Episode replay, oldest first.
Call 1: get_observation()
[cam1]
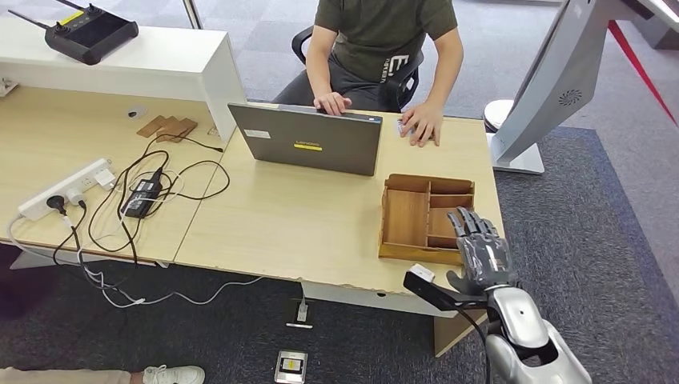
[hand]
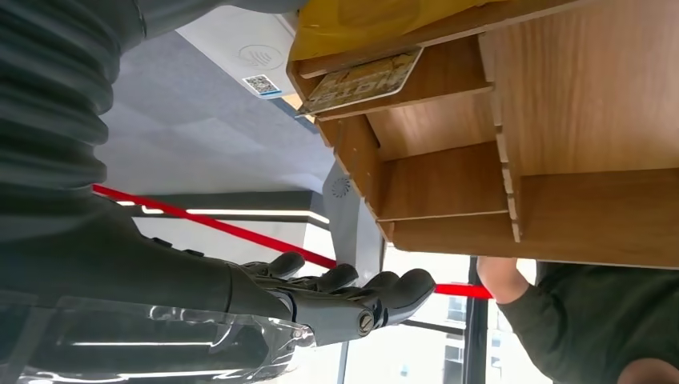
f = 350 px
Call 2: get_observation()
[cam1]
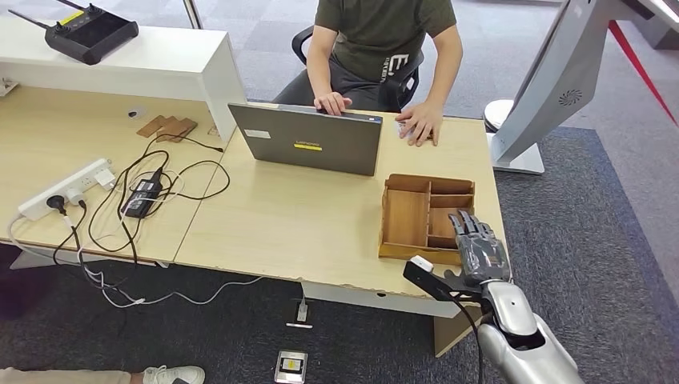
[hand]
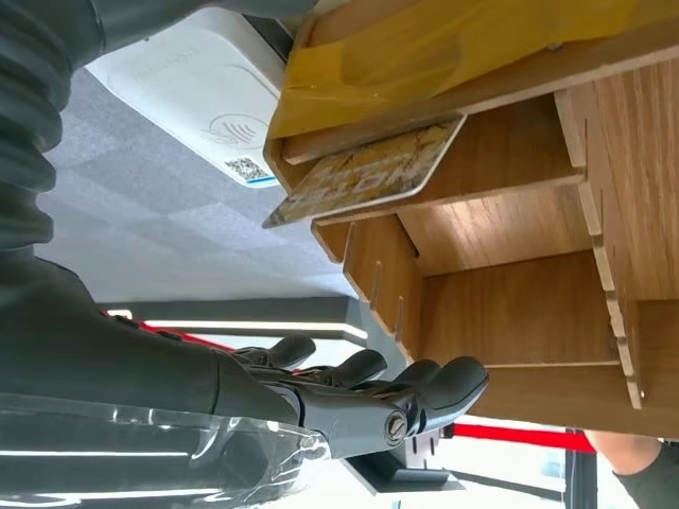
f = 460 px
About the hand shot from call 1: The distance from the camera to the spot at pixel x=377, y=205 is 222 mm.
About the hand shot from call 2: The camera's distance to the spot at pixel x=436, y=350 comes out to 183 mm.
